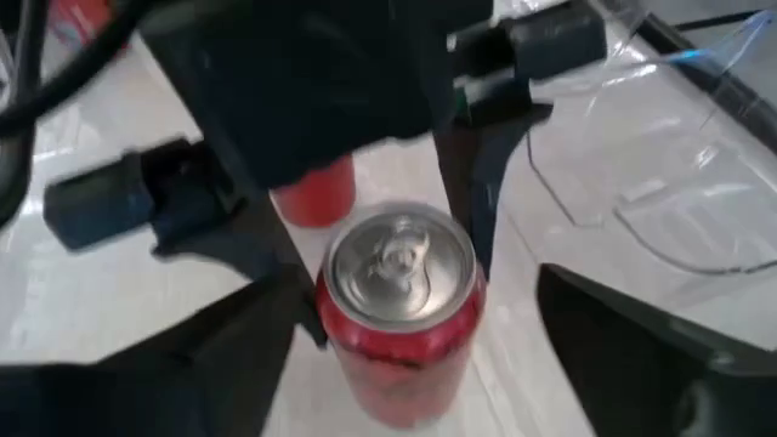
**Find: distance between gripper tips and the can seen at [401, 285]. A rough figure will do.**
That's about 3 centimetres.

